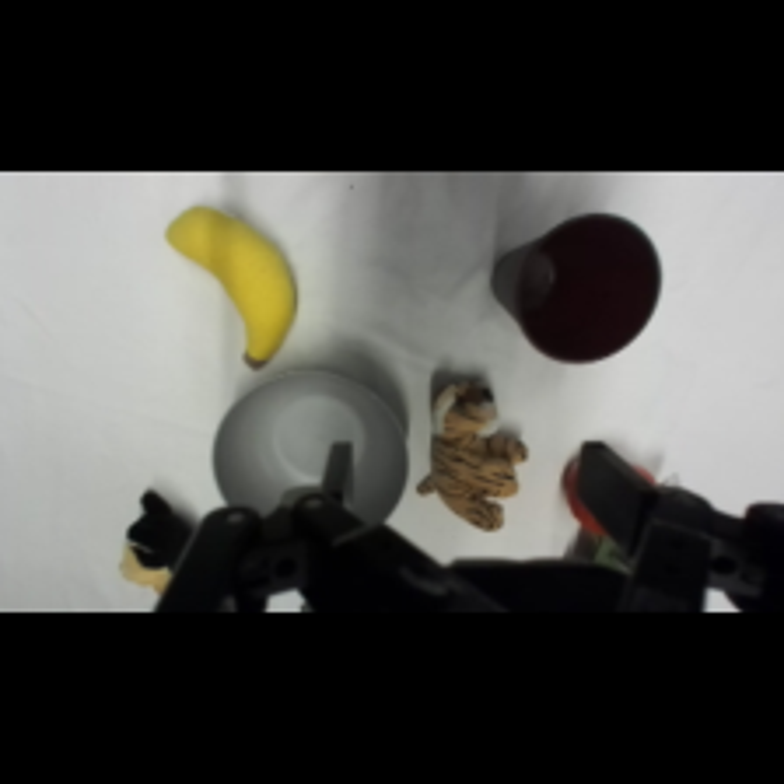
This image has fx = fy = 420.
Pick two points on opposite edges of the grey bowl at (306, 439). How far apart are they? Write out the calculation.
Actual span ≈ 16.9 cm
Edges: (219, 435), (404, 448)
Span in the image = √((404 - 219)² + (448 - 435)²) = 185 px
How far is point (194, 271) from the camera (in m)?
0.387
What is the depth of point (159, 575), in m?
0.444
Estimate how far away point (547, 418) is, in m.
0.439
